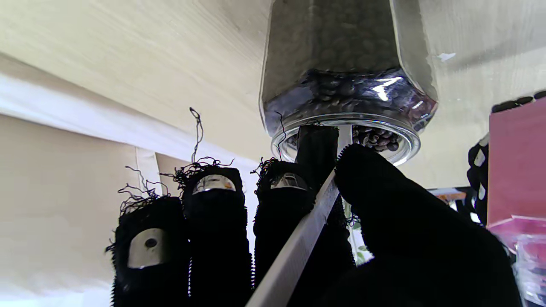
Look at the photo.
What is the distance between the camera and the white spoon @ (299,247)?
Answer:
Approx. 7.0 centimeters.
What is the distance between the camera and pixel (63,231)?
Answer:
Approx. 29.4 centimeters.
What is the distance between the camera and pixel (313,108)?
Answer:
Approx. 13.5 centimeters.
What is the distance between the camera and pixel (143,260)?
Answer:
Approx. 6.4 centimeters.
